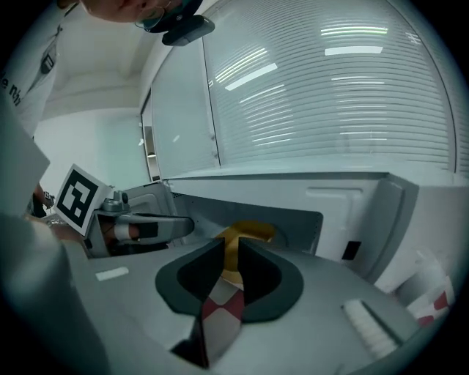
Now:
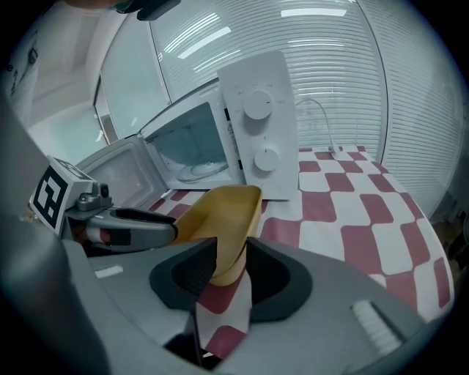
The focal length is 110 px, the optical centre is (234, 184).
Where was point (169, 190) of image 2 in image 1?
hidden
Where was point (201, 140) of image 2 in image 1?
hidden
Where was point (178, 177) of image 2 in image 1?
hidden
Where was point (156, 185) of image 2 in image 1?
hidden
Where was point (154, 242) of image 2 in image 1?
on the gripper
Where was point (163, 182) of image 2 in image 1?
hidden
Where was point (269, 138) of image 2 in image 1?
out of view
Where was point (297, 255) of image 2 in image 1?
on the gripper
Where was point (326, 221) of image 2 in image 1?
out of view
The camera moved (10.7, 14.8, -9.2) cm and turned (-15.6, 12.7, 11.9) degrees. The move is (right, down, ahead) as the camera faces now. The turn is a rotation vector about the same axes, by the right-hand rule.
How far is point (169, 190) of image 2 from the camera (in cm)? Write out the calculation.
In image 1: hidden, so can't triangulate
Depth by eye: about 40.4 cm
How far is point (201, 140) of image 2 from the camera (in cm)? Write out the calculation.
In image 1: hidden, so can't triangulate
Depth by eye: about 52.8 cm
